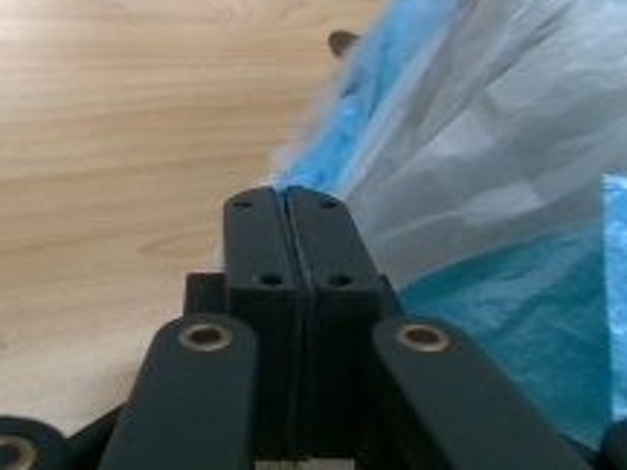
Q1. Let me know the depth of point column 158, row 155.
A1. 31.4 centimeters

Q2. What's the distance to point column 108, row 306 from the camera position?
A2. 25.2 centimeters

Q3. Is point column 149, row 134 nearer the camera than point column 396, row 349 is?
A3. No

